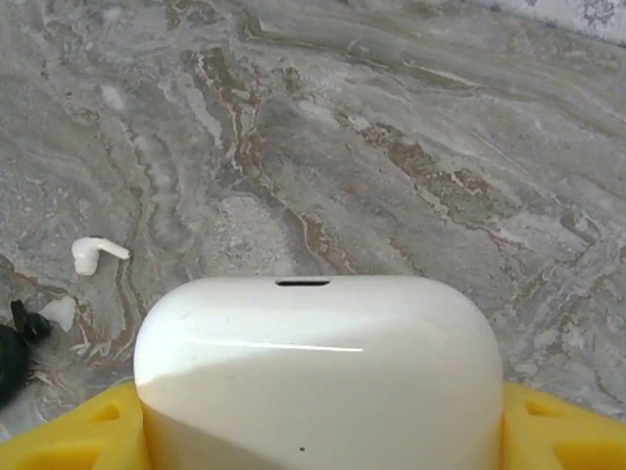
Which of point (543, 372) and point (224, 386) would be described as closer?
point (224, 386)

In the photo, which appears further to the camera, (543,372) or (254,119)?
(254,119)

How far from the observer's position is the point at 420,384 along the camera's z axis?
7.2 cm

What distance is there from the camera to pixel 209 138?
1.233 ft

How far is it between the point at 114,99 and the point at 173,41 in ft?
0.264

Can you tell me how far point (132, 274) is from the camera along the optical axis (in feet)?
1.024

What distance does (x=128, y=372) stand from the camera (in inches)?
10.97

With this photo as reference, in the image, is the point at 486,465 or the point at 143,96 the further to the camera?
the point at 143,96

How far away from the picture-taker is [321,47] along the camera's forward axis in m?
0.438

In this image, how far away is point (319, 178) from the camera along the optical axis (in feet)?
1.169

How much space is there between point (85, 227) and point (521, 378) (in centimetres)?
27.1

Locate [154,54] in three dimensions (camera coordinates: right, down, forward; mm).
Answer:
(-130, -148, 428)

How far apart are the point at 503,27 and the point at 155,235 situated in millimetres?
352

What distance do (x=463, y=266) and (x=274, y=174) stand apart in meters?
0.137

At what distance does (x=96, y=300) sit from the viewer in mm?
302

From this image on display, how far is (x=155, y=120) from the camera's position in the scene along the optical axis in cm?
38.5

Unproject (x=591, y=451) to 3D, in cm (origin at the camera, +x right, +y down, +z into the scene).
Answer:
(3.7, 2.9, 7.0)
